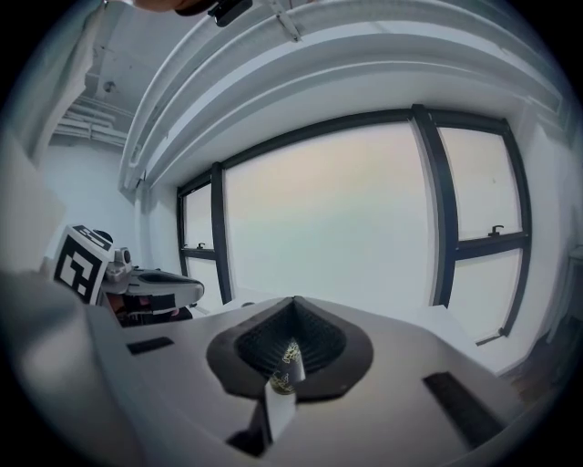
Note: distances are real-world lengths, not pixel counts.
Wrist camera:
need distance the spot at 286,195 to the spot at 276,209
0.130 m
If I'm looking through this camera, how far away is the spot at 265,196?
1.081 m
Find the depth of the spot at 177,268.
1.583 m
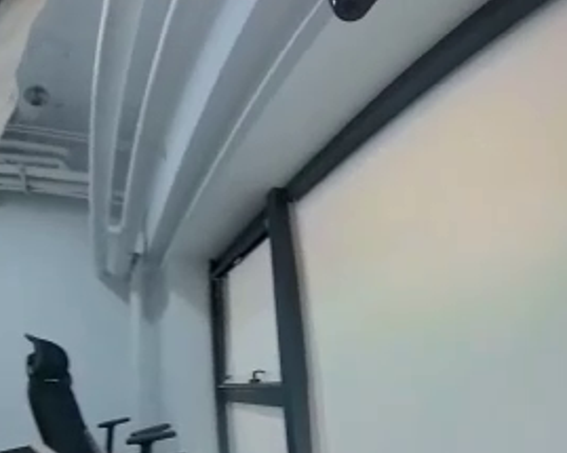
need distance the spot at 331,369 to the spot at 353,390
0.134 m
If I'm looking through this camera, how far away is the spot at 79,424?
0.994 m
Find the depth of the spot at 353,390.
0.953 m
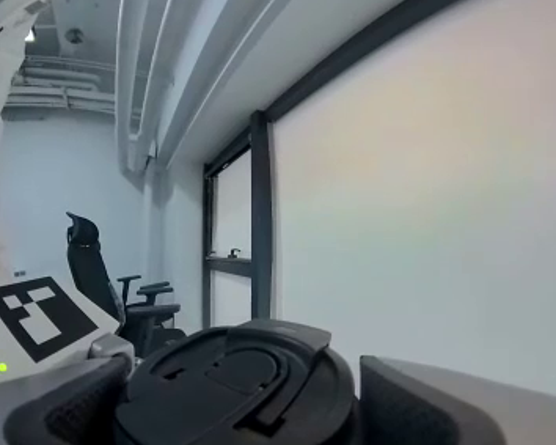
need distance the spot at 33,247 to the spot at 46,159
1.061 m
If I'm looking through this camera, how far away is the spot at 303,315?
1.069 m
Find the depth of the spot at 209,145.
1.829 m
